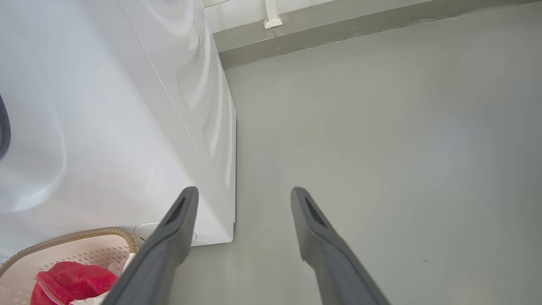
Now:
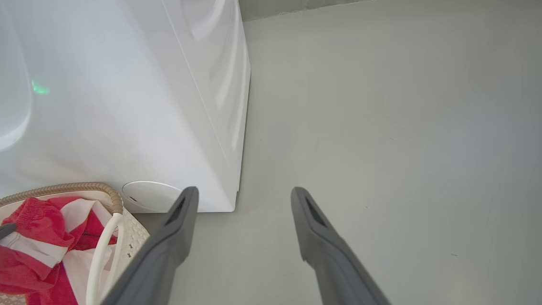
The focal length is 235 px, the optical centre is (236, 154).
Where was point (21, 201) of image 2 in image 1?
[42, 250]
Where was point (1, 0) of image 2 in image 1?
[53, 104]
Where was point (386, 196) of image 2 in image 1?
[362, 214]
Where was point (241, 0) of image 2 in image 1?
[222, 52]
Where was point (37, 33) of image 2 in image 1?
[78, 123]
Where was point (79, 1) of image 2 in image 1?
[111, 103]
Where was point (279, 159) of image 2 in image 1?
[268, 190]
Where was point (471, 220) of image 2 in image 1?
[435, 228]
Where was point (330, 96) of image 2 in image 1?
[307, 130]
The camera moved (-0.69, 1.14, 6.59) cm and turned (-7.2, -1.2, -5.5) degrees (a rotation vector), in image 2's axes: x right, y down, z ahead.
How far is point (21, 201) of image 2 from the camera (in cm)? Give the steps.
Match in image 1: (42, 250)
Lens distortion: too large to triangulate
Estimated depth ≈ 35.6 cm
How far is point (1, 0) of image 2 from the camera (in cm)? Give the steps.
Match in image 1: (53, 104)
Lens distortion: too large to triangulate
Estimated depth ≈ 14.1 cm
